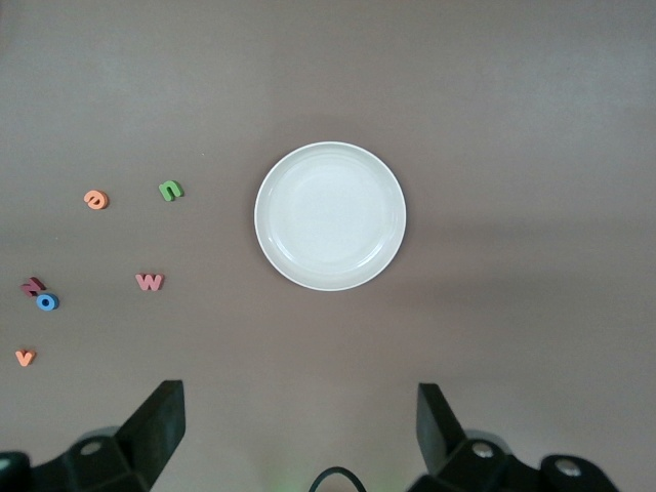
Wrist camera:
the beige plate z-depth - 0.536 meters
deeper of point (206, 459) and point (96, 174) - point (206, 459)
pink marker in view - no
